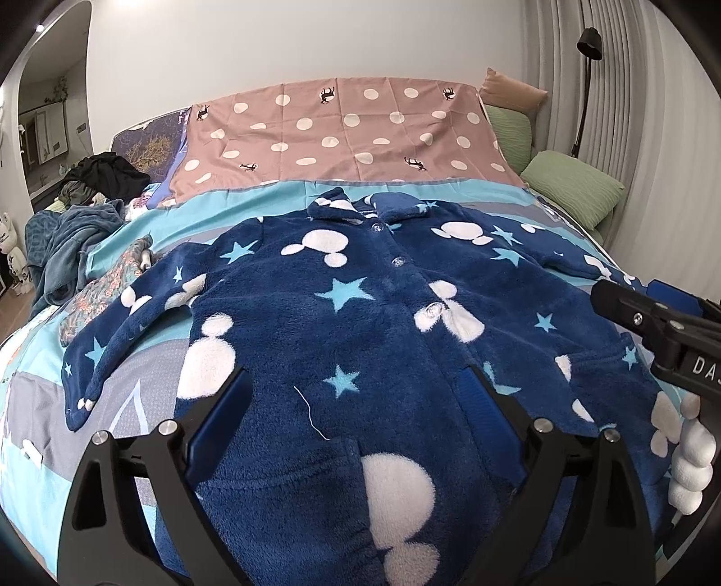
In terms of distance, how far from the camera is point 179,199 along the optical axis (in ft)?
2.395

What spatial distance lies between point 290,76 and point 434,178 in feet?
2.835

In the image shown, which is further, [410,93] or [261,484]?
[410,93]

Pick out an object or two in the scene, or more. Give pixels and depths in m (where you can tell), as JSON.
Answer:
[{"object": "floral garment", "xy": [108, 284]}, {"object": "pink polka-dot sheet", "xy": [343, 131], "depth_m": 1.005}]

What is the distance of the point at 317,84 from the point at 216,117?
1.601ft

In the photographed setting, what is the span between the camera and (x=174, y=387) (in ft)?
0.621

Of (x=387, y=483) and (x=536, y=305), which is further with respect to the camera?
(x=536, y=305)

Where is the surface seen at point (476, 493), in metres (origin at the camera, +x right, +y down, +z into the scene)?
(0.065, 0.109, 0.111)

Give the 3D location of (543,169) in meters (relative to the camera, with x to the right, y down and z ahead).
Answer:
(0.900, -0.600, 1.027)

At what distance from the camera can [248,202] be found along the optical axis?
0.684m

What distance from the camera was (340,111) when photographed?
3.330 ft

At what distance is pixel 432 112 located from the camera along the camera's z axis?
41.11 inches

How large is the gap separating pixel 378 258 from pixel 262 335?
15.7 centimetres

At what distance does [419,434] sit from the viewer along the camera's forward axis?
148mm

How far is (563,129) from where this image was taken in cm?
98.2

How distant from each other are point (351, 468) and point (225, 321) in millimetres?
158

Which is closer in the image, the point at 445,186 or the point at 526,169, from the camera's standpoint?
the point at 445,186

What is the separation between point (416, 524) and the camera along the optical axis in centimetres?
10.0
